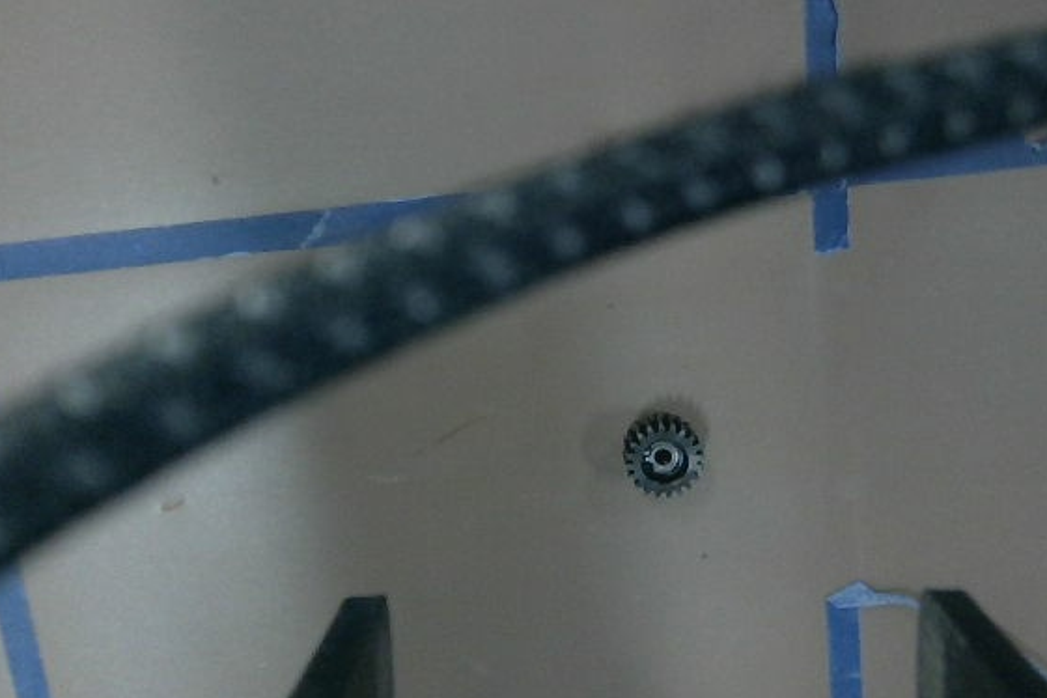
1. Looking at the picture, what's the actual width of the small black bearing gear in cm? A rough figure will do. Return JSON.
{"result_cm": 2}
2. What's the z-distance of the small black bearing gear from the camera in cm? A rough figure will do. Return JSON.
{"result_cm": 24}
